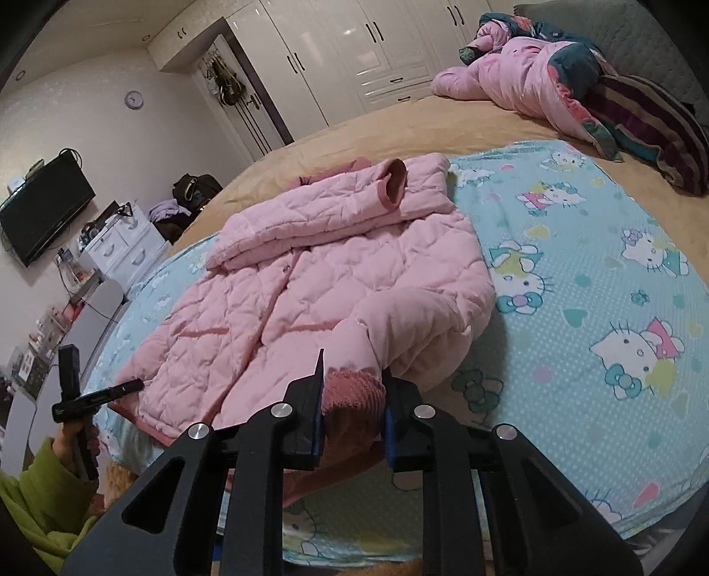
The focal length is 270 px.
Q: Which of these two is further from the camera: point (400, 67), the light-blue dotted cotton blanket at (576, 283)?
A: Point (400, 67).
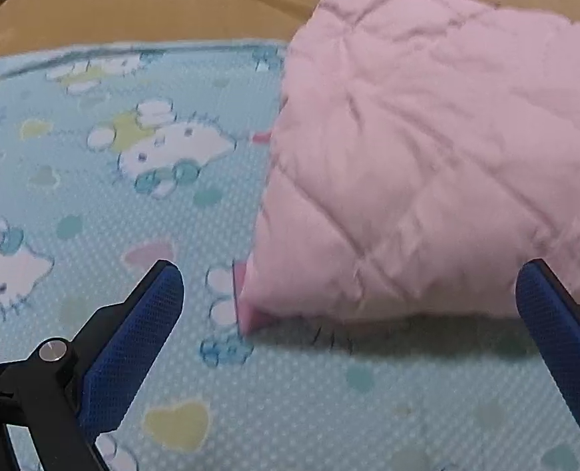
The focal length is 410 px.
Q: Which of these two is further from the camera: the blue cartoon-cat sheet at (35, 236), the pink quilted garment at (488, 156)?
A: The blue cartoon-cat sheet.
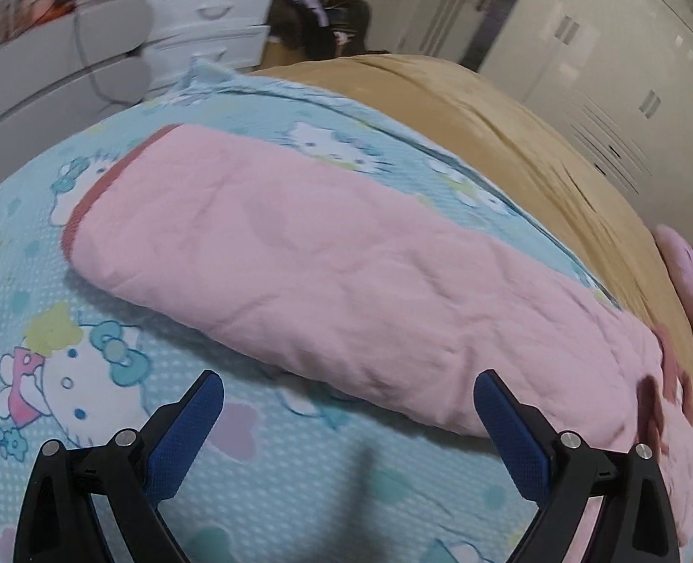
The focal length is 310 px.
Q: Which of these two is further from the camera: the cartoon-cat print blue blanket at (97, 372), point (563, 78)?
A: Point (563, 78).
